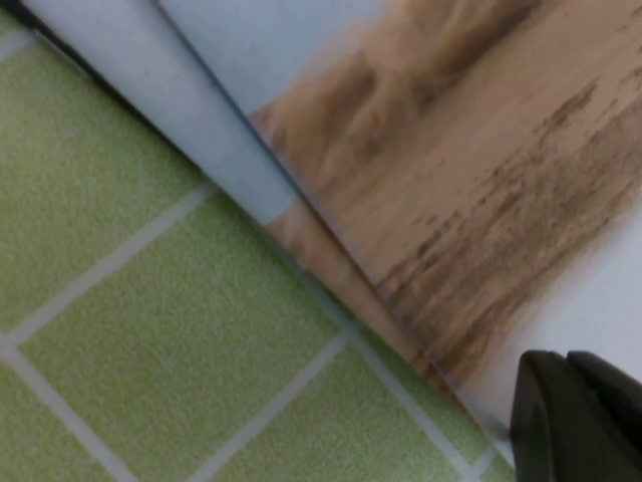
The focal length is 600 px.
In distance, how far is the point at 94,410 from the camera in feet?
0.34

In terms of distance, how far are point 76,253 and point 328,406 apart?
54 millimetres

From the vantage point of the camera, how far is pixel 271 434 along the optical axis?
11.2 cm

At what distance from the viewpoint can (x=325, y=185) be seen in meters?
0.12

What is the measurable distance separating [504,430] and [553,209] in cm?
4.7

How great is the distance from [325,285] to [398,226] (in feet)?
0.06

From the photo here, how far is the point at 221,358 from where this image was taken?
0.364 feet

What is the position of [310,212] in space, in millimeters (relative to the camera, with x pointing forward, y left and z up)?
(115, 1, 7)

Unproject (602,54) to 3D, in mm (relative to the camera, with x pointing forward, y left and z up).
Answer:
(137, -64, 44)

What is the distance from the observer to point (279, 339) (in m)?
0.11

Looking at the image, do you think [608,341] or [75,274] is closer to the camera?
[75,274]

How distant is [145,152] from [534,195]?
0.08 metres

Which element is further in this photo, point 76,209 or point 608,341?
point 608,341

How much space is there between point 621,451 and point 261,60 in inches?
3.39

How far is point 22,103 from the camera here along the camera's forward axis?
4.17 inches

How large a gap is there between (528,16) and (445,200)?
4.6 cm

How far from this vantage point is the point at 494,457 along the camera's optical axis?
12.4 cm

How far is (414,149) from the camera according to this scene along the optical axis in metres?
0.12

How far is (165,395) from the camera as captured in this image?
108 millimetres

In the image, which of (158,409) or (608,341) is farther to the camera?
(608,341)

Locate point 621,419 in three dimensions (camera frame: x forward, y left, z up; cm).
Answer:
(8.7, -4.3, -2.4)
